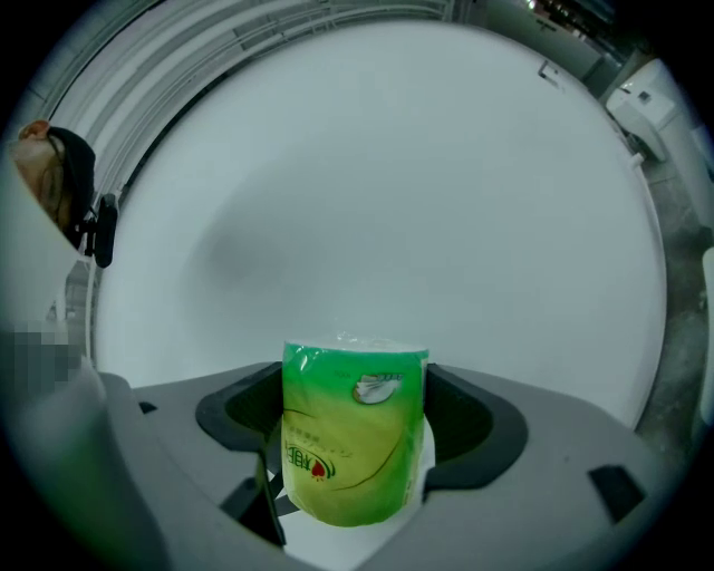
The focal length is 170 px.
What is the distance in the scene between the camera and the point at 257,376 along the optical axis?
0.185 feet

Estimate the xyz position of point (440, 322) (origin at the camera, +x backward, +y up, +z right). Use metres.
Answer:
(-0.147, -0.040, 0.080)

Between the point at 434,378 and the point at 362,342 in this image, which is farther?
the point at 362,342

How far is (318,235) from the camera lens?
0.173 metres

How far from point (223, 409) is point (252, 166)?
0.293 m

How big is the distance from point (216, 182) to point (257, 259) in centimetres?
18.7

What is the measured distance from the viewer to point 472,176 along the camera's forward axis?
15.7 centimetres

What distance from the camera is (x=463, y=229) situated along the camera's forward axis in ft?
0.502

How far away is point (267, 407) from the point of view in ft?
0.180

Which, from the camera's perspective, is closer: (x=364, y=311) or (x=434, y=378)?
(x=434, y=378)

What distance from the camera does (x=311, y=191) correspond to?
0.181m

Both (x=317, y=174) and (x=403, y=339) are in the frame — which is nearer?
(x=403, y=339)

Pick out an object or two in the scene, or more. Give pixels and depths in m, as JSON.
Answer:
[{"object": "new roll", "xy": [356, 435], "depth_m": 0.052}]

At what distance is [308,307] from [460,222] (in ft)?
0.592

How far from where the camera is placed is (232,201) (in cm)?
19.9

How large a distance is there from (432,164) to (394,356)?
210 millimetres

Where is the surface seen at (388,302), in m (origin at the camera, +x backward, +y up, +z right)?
(-0.156, -0.021, 0.031)

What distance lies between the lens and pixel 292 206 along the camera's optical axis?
0.596 feet
